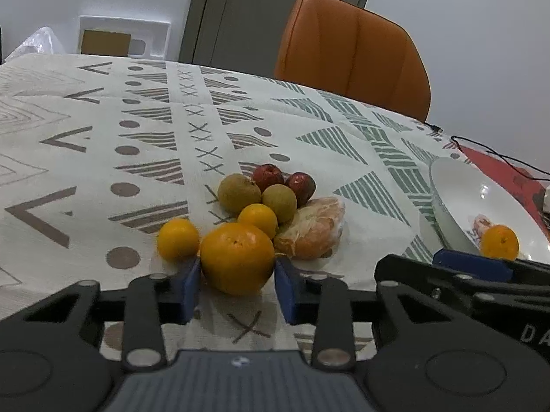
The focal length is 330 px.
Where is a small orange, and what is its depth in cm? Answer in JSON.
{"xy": [260, 216], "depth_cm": 19.3}
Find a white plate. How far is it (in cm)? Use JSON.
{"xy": [463, 192], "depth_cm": 31.2}
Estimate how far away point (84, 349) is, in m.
0.058
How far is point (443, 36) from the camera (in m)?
1.001
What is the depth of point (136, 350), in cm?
6.2
